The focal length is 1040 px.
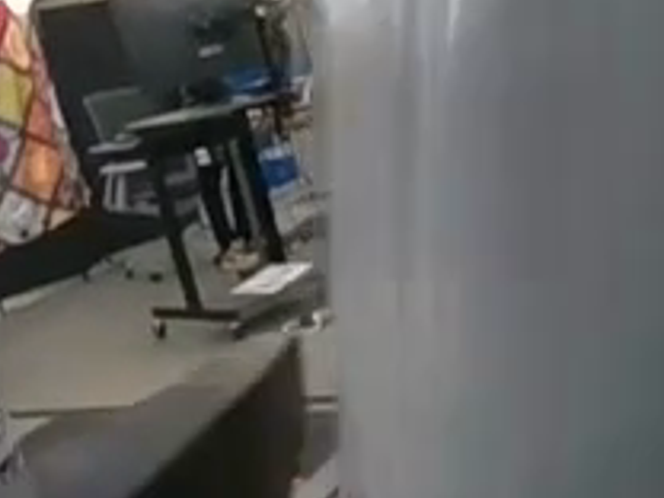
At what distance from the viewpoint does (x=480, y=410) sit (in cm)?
6.8

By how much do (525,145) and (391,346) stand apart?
19 mm

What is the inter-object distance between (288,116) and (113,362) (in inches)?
48.35

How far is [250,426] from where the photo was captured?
9.2 centimetres

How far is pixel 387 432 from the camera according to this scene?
75 mm

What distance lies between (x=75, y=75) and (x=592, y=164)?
532.6 centimetres

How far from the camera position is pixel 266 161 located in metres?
4.87

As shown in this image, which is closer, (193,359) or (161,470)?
(161,470)

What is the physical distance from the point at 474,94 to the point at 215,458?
0.126 ft

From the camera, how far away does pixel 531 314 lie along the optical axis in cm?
6.4

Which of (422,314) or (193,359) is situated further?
(193,359)

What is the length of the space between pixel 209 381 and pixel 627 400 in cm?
4.4

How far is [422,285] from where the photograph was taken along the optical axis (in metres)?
0.07

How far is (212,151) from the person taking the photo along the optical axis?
4.61 m

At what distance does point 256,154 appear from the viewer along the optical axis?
4.63 metres

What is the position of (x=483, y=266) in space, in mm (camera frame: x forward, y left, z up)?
(66, -10, -1)

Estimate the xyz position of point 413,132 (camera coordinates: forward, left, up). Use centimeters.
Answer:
(6.8, -0.6, 0.8)

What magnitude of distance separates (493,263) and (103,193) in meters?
5.52

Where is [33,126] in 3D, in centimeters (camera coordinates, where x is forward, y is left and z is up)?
(532.0, 140.2, 60.3)

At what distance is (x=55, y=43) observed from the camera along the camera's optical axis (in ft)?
16.95
